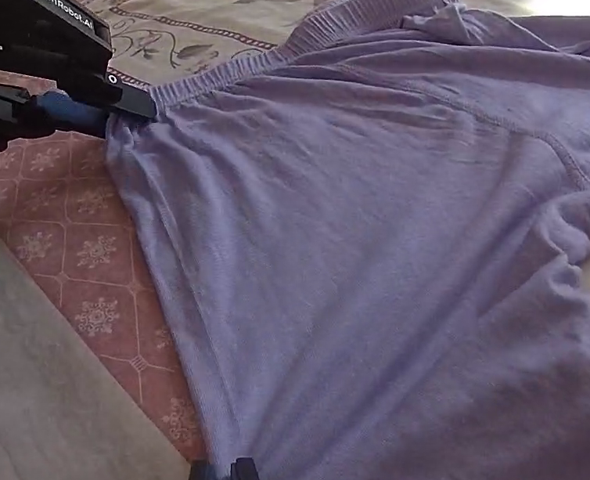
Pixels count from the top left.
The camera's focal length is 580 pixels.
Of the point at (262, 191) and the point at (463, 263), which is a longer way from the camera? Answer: The point at (262, 191)
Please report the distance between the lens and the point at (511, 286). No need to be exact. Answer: Around 19 cm
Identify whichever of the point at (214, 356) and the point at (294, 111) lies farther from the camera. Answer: The point at (294, 111)
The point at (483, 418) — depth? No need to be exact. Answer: Around 15 cm
